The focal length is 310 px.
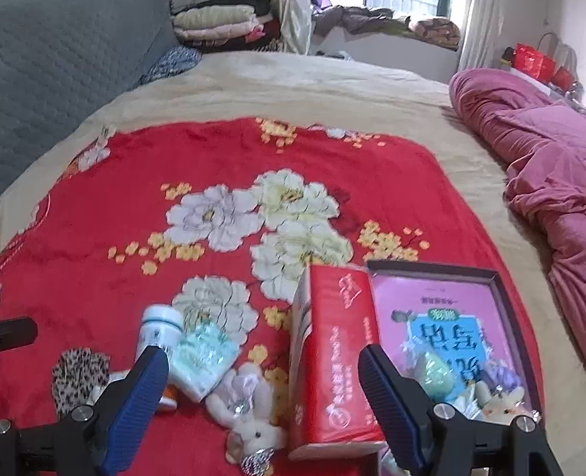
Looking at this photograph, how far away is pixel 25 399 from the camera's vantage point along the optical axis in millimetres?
219

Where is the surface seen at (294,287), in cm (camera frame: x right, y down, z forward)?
(0.2, 6.1, 38.3)

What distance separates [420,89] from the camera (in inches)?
50.17

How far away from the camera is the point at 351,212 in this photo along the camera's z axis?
20.20 inches

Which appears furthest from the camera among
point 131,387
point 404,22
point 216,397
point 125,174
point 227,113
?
point 404,22

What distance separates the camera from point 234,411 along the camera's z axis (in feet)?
0.82

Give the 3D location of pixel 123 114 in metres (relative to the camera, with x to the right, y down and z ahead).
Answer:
(-0.524, -0.406, 0.821)

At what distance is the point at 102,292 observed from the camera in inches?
13.84

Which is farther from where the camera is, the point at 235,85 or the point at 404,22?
the point at 404,22

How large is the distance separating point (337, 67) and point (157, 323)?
59.42 inches

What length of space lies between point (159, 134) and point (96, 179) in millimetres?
192

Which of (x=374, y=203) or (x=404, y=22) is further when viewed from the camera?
(x=404, y=22)

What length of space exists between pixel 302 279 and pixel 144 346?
0.578 ft

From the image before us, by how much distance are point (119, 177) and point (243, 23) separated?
5.023 feet

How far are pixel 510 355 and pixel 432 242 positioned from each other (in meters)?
0.23

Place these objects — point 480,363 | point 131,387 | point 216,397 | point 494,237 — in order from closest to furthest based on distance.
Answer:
point 131,387 < point 216,397 < point 480,363 < point 494,237

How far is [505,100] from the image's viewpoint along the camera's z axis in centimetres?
77.0

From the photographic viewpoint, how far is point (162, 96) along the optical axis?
0.93 meters

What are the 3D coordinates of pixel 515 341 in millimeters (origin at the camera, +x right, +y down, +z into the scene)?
(309, 131, 325)

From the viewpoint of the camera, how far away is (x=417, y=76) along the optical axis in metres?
1.50

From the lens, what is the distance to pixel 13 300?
31.4cm

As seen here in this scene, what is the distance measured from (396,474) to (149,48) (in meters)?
1.73

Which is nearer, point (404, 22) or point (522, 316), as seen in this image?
point (522, 316)
